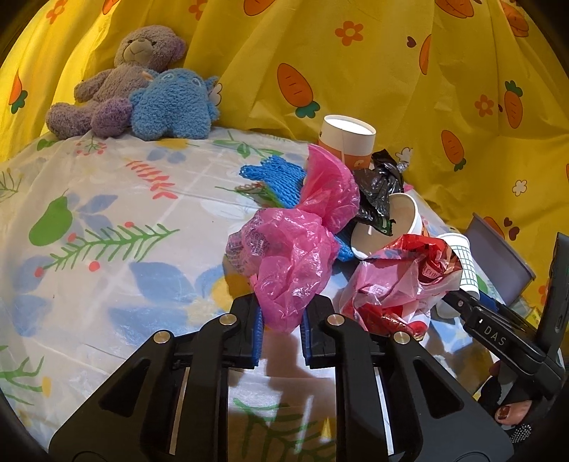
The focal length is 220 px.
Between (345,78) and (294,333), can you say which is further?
(345,78)

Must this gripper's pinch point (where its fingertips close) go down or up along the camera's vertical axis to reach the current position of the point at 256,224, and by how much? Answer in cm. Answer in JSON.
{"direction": "up", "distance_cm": 3.6}

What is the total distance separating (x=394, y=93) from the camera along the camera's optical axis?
399 millimetres

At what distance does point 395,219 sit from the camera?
0.171 metres

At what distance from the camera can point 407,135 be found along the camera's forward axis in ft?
1.518

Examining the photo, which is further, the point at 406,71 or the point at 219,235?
the point at 406,71

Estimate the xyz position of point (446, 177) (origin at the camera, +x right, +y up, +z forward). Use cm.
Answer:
(58.5, 17.6, 59.2)

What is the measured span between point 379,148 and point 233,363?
0.588m

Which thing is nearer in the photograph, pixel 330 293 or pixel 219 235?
pixel 330 293

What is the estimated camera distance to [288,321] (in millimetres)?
88

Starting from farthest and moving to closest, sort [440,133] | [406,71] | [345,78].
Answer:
[440,133] → [345,78] → [406,71]

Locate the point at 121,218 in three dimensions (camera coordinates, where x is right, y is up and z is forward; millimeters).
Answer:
(-150, 8, 162)

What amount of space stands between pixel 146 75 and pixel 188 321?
1.671 ft

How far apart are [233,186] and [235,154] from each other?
0.125 metres

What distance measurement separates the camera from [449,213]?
650 millimetres

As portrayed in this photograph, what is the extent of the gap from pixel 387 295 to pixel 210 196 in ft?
0.670

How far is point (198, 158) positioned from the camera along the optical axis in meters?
0.314

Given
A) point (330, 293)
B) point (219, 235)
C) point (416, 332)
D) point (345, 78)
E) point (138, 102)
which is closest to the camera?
point (416, 332)

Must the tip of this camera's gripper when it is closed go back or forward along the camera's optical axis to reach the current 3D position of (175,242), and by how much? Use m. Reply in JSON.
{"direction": "forward", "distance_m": 0.034}

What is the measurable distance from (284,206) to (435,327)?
20.0cm

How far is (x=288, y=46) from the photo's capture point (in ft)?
1.279

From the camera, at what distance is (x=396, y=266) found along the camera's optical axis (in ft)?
0.417

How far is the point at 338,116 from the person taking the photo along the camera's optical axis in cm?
19.8

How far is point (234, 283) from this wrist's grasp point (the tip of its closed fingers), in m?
0.041

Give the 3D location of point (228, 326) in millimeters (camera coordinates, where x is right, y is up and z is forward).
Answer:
(-20, -37, 73)

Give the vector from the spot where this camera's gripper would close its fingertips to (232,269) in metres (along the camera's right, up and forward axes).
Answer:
(-0.038, 0.002, 0.031)

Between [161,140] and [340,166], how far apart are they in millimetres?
353
